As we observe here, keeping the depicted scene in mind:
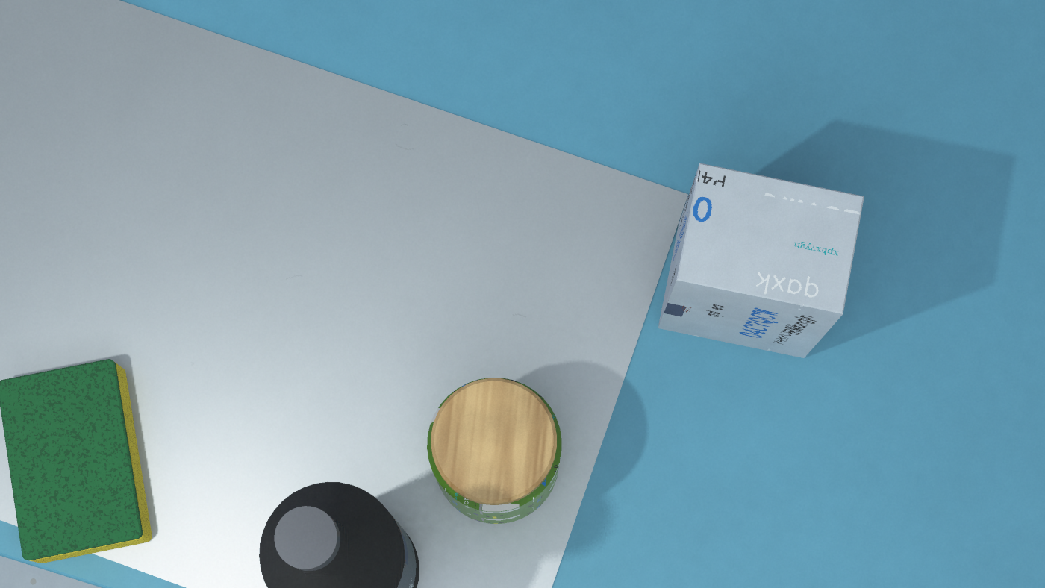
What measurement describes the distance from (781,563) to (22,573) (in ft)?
3.152

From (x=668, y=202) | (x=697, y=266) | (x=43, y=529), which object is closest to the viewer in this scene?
(x=697, y=266)

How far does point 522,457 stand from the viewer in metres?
1.101

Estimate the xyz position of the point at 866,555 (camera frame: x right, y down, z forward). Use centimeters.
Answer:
(21.8, 16.6, 120.9)

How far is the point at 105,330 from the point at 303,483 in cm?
16.4

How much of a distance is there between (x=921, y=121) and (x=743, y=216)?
9.13 inches

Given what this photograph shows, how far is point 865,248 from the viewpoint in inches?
49.12

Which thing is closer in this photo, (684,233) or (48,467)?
(684,233)

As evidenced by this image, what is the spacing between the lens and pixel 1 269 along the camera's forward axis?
1.244 meters

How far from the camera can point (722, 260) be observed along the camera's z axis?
3.566ft

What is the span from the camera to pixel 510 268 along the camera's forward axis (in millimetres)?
1244

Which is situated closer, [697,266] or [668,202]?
[697,266]

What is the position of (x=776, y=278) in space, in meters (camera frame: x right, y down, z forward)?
(0.145, -0.009, 1.085)

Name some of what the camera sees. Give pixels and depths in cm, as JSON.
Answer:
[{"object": "jar", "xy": [495, 450], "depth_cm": 110.1}, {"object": "sponge", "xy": [74, 461], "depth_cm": 118.2}]

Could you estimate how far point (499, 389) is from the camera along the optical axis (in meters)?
1.108

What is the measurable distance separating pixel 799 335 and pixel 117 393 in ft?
1.393

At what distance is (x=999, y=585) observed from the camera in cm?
120.5

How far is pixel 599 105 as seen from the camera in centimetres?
126.7
